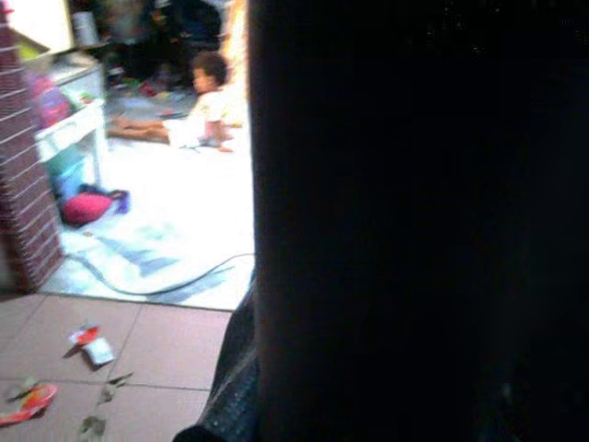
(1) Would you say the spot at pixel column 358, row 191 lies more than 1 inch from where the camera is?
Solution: yep
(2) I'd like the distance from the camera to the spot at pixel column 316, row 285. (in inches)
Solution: approx. 2.4 inches
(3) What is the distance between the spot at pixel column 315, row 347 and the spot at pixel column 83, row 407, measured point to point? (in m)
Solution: approx. 1.020 meters
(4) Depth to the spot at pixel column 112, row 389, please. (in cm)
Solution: approx. 89.1 centimeters
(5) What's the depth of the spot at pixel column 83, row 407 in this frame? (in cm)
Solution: approx. 85.5 centimeters
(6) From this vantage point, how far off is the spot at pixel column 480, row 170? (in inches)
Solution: approx. 2.0 inches
